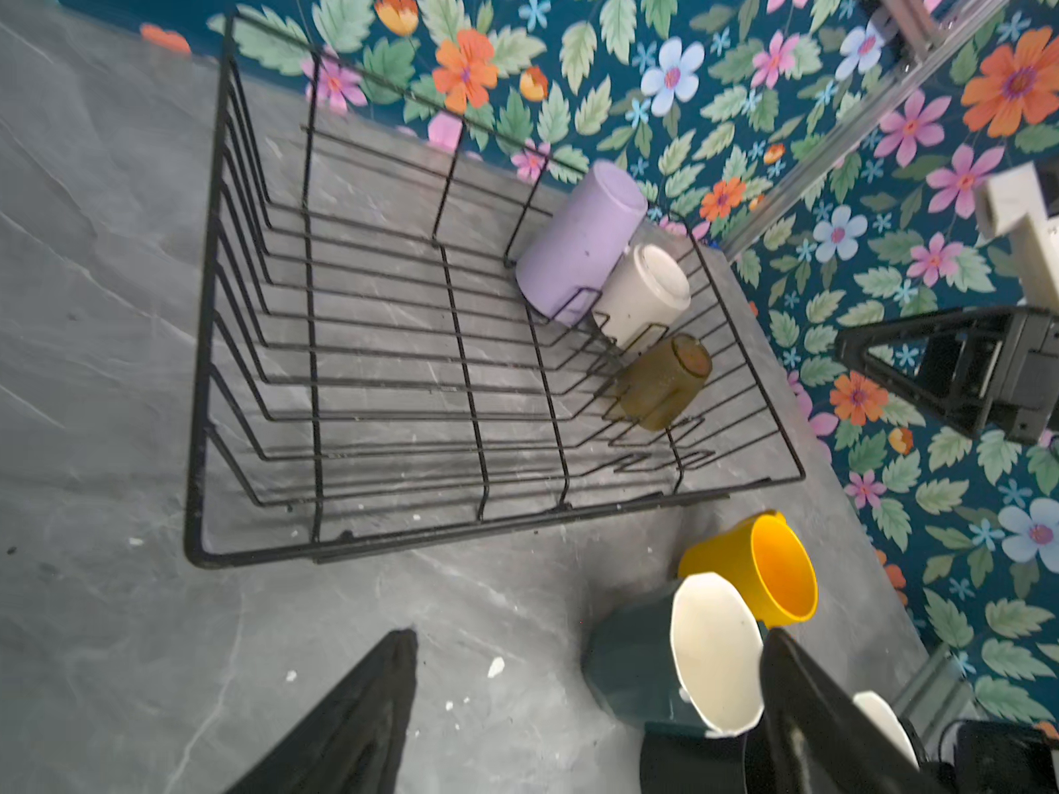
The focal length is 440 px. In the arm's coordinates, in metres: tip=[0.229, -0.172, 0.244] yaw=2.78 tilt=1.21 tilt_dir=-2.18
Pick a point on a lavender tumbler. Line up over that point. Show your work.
Lavender tumbler: pixel (565, 266)
Spot straight below the gripper: (354, 737)
Offset right in the image ≈ 0.064 m
Offset up in the image ≈ 0.334 m
Image right, in the arm's axes = (cos(yaw), sin(yaw)) = (cos(2.78), sin(2.78)) = (-0.935, 0.354)
Image up, in the arm's axes = (-sin(yaw), cos(yaw)) = (-0.354, -0.935)
Move = offset right × image right + offset up × image up = 0.064 × (-0.935, 0.354) + 0.334 × (-0.354, -0.935) = (-0.178, -0.290) m
Target = tip + move = (0.229, -0.172) + (-0.178, -0.290) = (0.051, -0.462) m
Length of the move = √((-0.178)² + (-0.290)²) = 0.340 m
Lined up before the move (within 0.02 m)? 0.340 ≥ 0.02, so no
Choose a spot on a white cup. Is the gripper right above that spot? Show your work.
White cup: pixel (644, 299)
Spot straight below the gripper: (354, 737)
Offset right in the image ≈ 0.153 m
Offset up in the image ≈ 0.341 m
Image right, in the arm's axes = (cos(yaw), sin(yaw)) = (cos(2.78), sin(2.78)) = (-0.935, 0.354)
Image up, in the arm's axes = (-sin(yaw), cos(yaw)) = (-0.354, -0.935)
Move = offset right × image right + offset up × image up = 0.153 × (-0.935, 0.354) + 0.341 × (-0.354, -0.935) = (-0.264, -0.265) m
Target = tip + move = (0.229, -0.172) + (-0.264, -0.265) = (-0.035, -0.437) m
Length of the move = √((-0.264)² + (-0.265)²) = 0.374 m
Lined up (within 0.02 m)? 0.374 ≥ 0.02, so no
